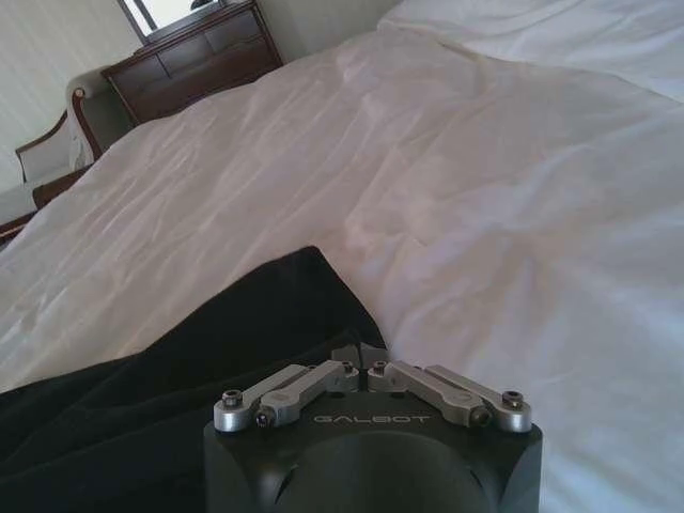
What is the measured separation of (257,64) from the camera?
288.5 cm

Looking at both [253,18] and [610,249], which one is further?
[253,18]

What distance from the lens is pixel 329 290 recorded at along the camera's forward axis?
0.379 metres

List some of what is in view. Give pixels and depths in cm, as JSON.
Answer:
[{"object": "fabric", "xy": [171, 374], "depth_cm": 35.6}]

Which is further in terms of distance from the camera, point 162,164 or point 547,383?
point 162,164

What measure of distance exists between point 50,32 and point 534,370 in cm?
396.7

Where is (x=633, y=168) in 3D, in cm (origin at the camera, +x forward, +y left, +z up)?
(36.2, -25.8, 8.0)

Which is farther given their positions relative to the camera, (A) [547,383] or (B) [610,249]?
(B) [610,249]

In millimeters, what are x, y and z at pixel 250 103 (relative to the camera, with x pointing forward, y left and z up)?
(1200, 249, 452)

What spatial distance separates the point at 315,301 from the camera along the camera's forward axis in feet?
1.220

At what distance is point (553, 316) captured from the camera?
0.936 feet

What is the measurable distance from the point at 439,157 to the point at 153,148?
1069mm

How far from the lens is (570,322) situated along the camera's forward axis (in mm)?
278

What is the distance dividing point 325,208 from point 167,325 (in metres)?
0.229

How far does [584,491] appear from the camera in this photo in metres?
0.209

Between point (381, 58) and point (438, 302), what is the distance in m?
0.812

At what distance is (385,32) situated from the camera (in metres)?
1.261

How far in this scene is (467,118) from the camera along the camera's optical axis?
21.18 inches
